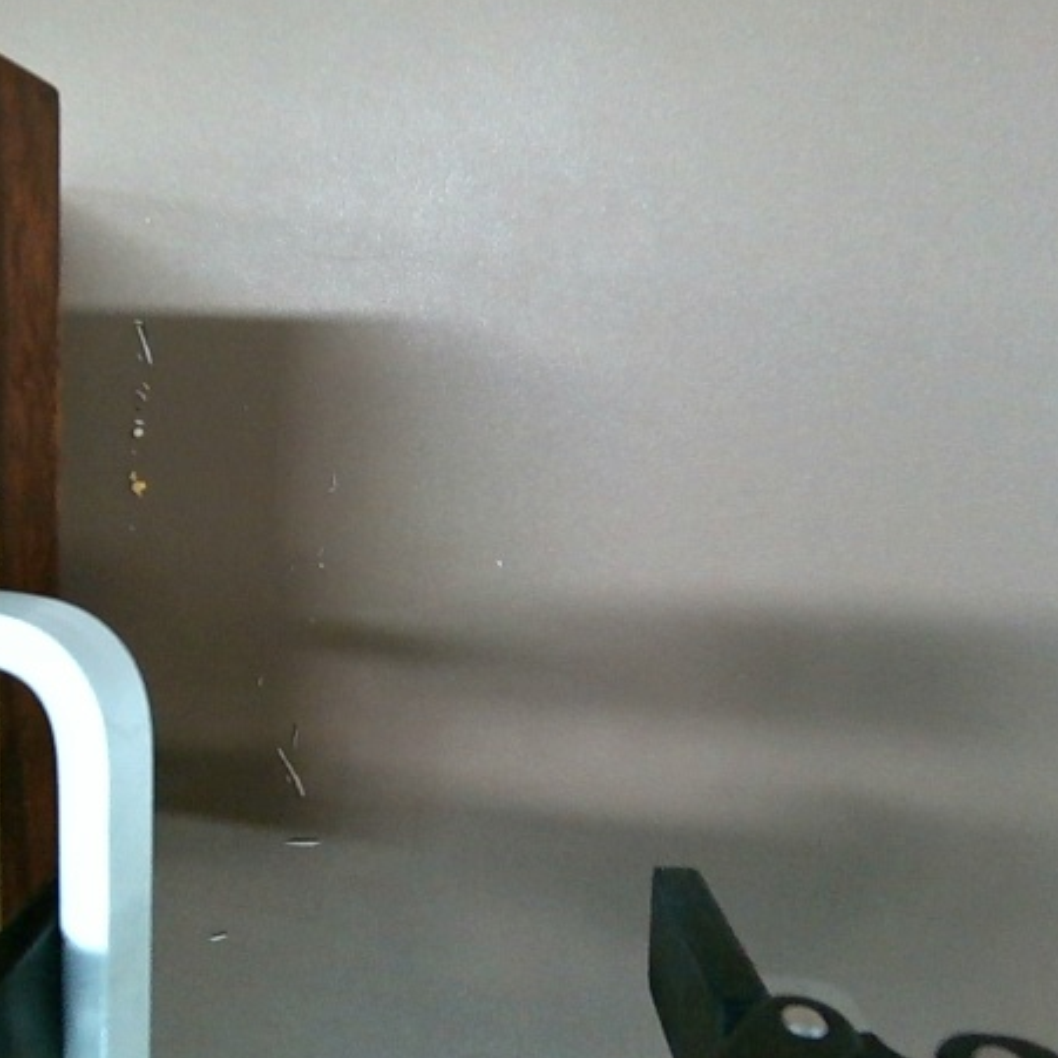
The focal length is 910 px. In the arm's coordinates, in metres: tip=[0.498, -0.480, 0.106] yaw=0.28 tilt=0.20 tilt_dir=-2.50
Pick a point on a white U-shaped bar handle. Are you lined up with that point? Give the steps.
White U-shaped bar handle: pixel (85, 679)
Where the gripper would land: (478, 693)
Error right in the picture ~ -0.028 m
Error up in the picture ~ 0.052 m
Picture right, in the arm's axes = (cos(yaw), sin(yaw)) = (cos(0.28), sin(0.28)) = (0.961, 0.276)
Picture up, in the arm's axes = (-sin(yaw), cos(yaw)) = (-0.276, 0.961)
Move = error right * picture right + error up * picture up = -0.028 * (0.961, 0.276) + 0.052 * (-0.276, 0.961) = (-0.041, 0.042) m
Goal = tip + move = (0.498, -0.480) + (-0.041, 0.042) = (0.457, -0.438) m
Distance to move = sqrt((-0.041)**2 + 0.042**2) = 0.059 m
Lined up (within 0.02 m)? 0.059 >= 0.02, so no
